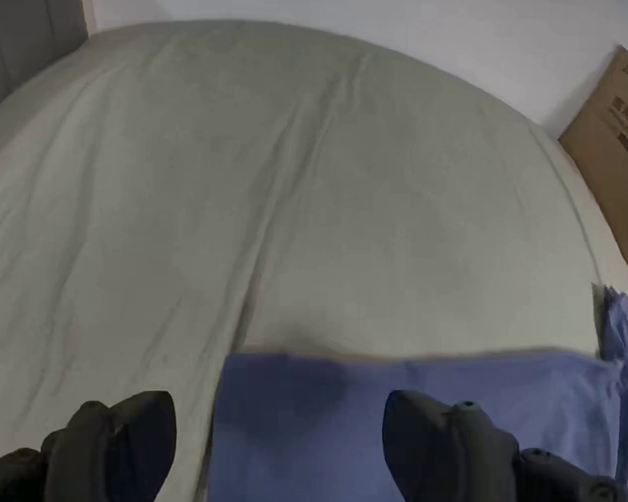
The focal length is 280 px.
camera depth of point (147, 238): 16.4 centimetres
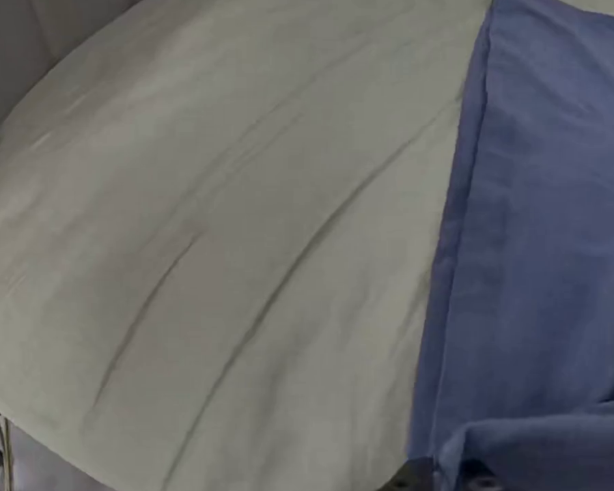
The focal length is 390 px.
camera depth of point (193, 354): 15.7 centimetres
